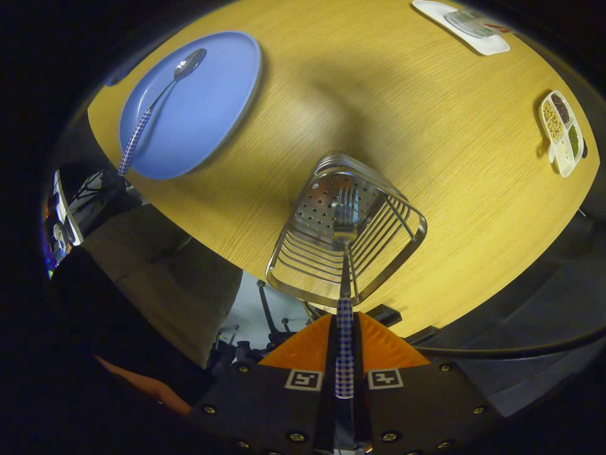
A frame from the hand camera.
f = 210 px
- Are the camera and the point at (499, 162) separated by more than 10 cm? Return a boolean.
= true
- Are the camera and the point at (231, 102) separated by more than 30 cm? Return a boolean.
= false
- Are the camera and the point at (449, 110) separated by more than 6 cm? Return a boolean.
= true
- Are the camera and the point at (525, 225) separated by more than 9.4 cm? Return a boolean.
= true
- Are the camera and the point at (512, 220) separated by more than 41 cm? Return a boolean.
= false
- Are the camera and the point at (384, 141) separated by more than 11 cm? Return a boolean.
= true
